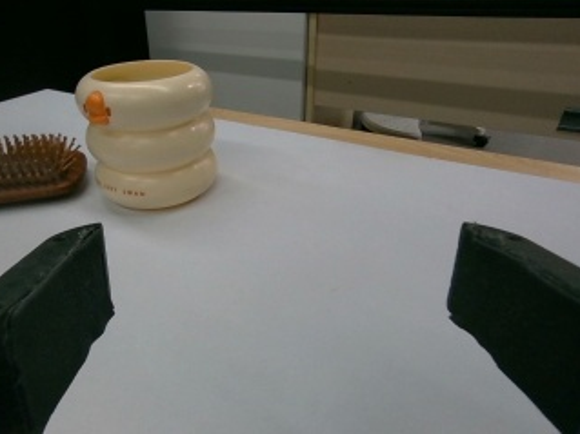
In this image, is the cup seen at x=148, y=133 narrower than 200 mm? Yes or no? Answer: yes
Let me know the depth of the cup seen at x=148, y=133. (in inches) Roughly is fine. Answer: 11 in
